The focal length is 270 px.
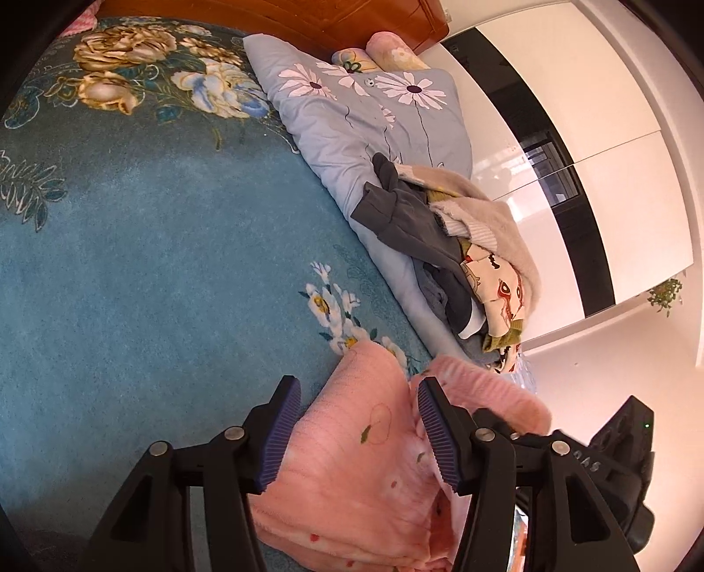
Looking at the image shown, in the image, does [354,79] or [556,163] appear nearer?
[354,79]

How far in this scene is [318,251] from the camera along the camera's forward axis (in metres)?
0.355

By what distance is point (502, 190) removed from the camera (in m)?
1.365

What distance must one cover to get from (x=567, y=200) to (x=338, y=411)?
472.4cm

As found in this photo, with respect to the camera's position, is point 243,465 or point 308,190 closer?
point 243,465

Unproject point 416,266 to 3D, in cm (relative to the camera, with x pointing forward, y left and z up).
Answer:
(43.2, -9.9, 7.0)

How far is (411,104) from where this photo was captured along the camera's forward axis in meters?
0.667

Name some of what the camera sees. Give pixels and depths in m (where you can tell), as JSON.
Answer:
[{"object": "teal floral bed cover", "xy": [154, 264], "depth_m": 0.177}, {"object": "pink fleece garment", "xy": [352, 484]}]

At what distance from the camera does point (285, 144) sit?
1.229 feet

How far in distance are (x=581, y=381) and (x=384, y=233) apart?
319.1 centimetres

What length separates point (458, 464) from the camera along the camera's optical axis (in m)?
0.066

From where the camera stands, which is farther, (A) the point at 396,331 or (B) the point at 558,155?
(B) the point at 558,155

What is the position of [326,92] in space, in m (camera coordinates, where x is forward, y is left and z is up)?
(0.407, 0.060, 0.433)

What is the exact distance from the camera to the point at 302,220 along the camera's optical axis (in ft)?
1.143

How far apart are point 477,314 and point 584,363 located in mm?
3184

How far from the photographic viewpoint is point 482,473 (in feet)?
0.198

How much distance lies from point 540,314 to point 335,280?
1.831 m

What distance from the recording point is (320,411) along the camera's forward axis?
8.43 inches
